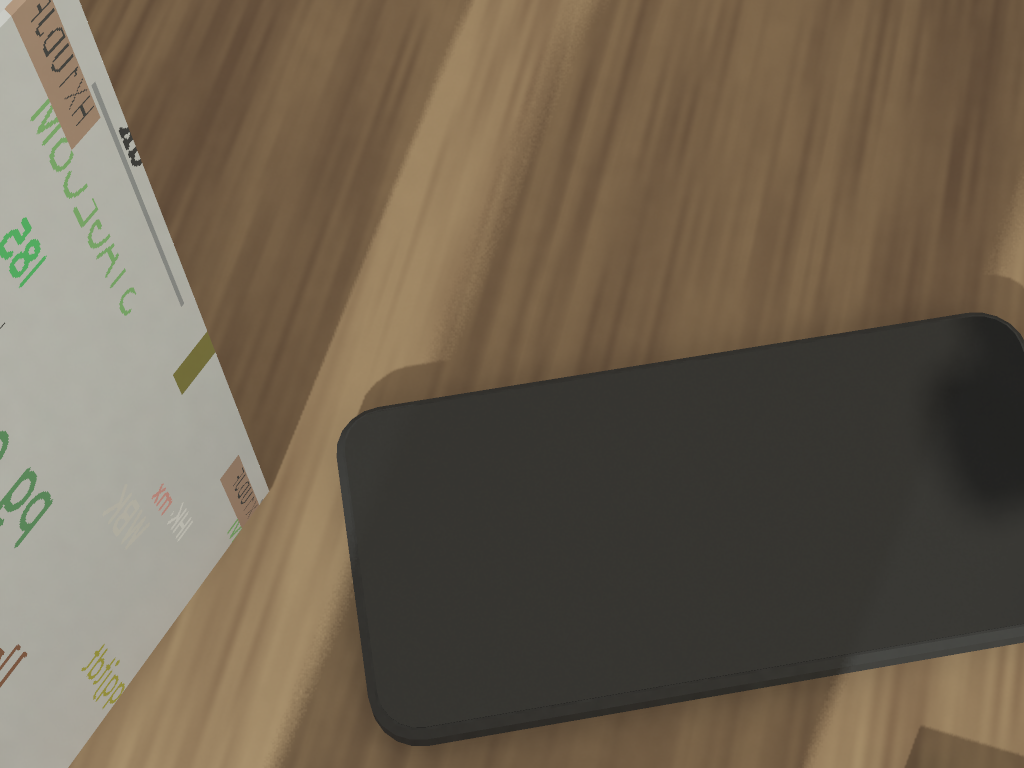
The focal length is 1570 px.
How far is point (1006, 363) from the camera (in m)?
0.34
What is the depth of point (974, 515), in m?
0.32
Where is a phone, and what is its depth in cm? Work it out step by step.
Pixel: (687, 527)
Edge pixels: (670, 360), (724, 694)
Apparent span = √((724 - 670)² + (694 - 360)²) = 338 px
Real span ≈ 7.4 cm
Depth = focal length · real span / apparent span = 1570 · 7.4 / 338 = 34.4 cm
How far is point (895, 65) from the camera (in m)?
0.39
